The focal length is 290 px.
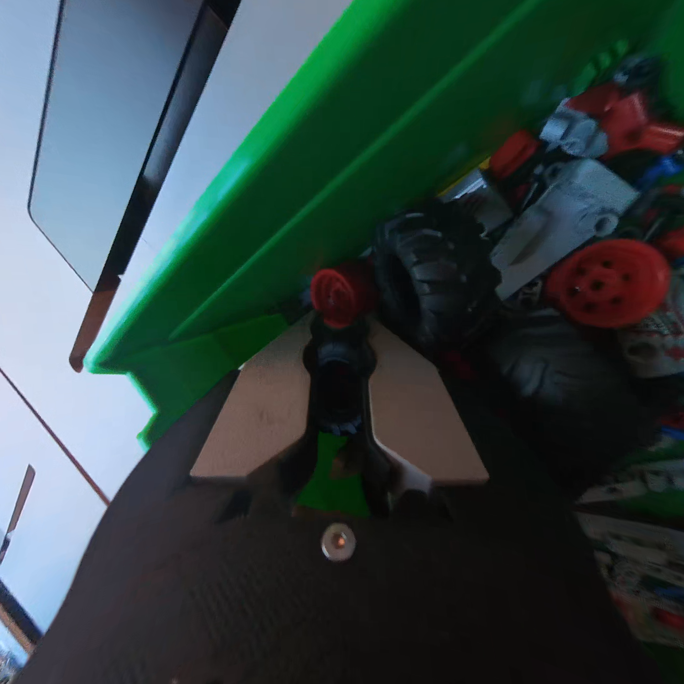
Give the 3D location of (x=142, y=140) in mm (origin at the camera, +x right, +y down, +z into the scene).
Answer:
(-130, -131, 187)

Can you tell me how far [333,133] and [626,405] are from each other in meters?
0.114

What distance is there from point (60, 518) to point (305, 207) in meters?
0.725

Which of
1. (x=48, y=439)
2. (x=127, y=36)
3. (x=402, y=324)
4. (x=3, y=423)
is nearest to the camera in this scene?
(x=402, y=324)

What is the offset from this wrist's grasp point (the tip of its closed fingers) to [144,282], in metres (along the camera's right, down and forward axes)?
(-0.056, -0.002, -0.070)

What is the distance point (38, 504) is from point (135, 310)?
2.386ft

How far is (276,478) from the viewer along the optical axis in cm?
6.7

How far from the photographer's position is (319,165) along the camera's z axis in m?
0.065

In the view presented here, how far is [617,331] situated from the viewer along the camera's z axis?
0.384 ft

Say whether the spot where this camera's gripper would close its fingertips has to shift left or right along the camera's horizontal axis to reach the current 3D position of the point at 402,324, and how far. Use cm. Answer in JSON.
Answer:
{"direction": "right", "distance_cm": 2.3}

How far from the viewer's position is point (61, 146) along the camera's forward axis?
0.707ft

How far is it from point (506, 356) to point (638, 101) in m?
0.092

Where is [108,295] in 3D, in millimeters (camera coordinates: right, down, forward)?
(-208, -42, 256)

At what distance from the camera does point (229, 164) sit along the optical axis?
6.1 centimetres

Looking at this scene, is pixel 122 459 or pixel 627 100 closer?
pixel 627 100

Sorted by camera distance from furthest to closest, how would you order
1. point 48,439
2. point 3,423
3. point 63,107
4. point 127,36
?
1. point 3,423
2. point 48,439
3. point 63,107
4. point 127,36

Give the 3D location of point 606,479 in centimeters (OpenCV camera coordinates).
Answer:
(12.7, 6.6, 13.8)

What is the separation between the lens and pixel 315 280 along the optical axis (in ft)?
0.415

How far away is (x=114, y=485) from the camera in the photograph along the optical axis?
14.55 inches

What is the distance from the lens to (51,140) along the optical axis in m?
0.217

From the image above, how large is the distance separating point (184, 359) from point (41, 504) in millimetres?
671

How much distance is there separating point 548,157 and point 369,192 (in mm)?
79

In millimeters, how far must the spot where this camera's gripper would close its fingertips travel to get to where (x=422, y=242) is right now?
68

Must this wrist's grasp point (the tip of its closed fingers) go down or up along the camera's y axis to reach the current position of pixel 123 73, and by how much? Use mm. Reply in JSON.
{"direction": "up", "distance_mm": 150}

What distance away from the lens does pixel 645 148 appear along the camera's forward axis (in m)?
0.099

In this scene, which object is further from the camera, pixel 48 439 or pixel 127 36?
pixel 48 439

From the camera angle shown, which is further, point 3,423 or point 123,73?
point 3,423
